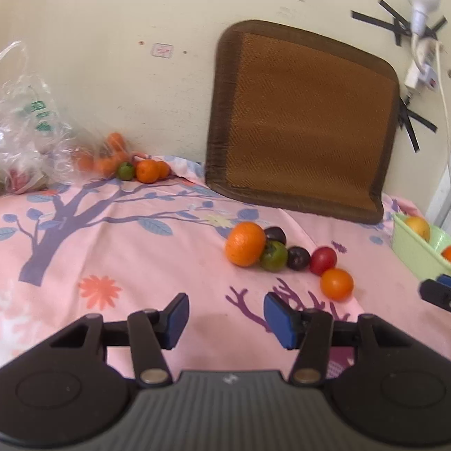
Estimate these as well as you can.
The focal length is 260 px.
Viewing this image upside down (turned, not mirrored), which side of the yellow fruit at (417,224) is the orange at (246,241) on, left or right?
right

Suppose a robot drags the light green tray at (423,257) a little to the right. Relative to the image, is that toward the centre or away from the centre?
away from the centre

Which should a helper touch first if told to work through the objects from left to right in this photo, the yellow fruit at (417,224) or the orange at (246,241)?
the orange

If the two objects were actually the same size, which would look smaller in the image, the orange at (246,241) or the yellow fruit at (417,224)?
the yellow fruit

Suppose a depth-based mist overlay is applied to the picture. Which of the yellow fruit at (417,224) or the orange at (246,241) would be hidden less by the mist?
the orange

